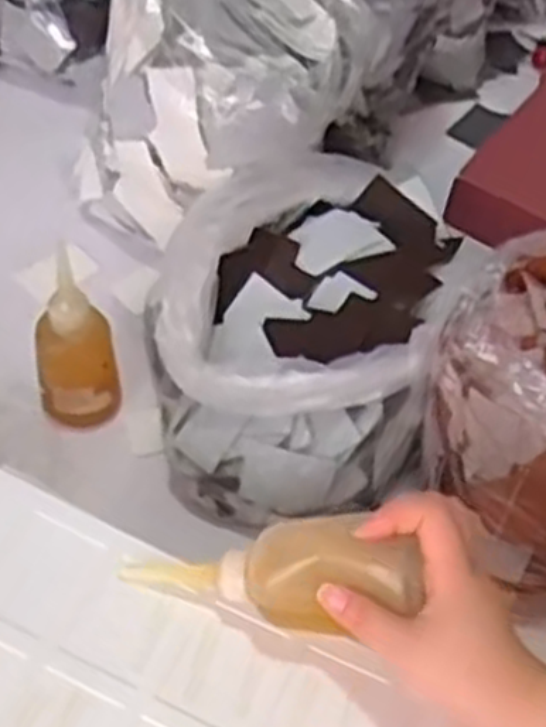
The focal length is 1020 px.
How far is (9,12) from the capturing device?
105.4cm

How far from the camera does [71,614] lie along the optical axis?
21.63 inches

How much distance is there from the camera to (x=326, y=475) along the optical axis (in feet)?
2.420

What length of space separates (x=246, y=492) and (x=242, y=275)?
0.176 metres

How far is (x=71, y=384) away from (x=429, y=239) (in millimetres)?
310

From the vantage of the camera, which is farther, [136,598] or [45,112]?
[45,112]

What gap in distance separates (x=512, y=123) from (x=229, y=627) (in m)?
0.785

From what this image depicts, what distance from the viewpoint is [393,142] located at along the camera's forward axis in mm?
1103

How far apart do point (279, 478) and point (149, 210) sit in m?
0.292

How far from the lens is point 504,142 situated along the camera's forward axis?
1177 mm

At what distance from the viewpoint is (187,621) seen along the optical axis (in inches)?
22.03

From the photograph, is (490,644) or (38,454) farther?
(38,454)

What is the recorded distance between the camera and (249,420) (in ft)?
2.449

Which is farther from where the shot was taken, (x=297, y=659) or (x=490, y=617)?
(x=297, y=659)

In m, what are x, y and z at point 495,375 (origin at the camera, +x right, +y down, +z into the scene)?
(0.137, 0.008, 0.633)

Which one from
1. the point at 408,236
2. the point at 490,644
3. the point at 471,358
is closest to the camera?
the point at 490,644

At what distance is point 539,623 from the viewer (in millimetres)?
738

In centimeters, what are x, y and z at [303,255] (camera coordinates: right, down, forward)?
(2.4, -8.5, 83.5)

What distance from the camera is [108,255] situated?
979mm

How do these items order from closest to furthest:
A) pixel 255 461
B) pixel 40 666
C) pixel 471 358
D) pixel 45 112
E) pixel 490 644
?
pixel 490 644
pixel 40 666
pixel 471 358
pixel 255 461
pixel 45 112

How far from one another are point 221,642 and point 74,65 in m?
0.702

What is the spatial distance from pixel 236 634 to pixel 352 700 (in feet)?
0.245

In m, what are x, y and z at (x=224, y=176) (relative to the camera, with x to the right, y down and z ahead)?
(-0.039, -0.146, 0.831)
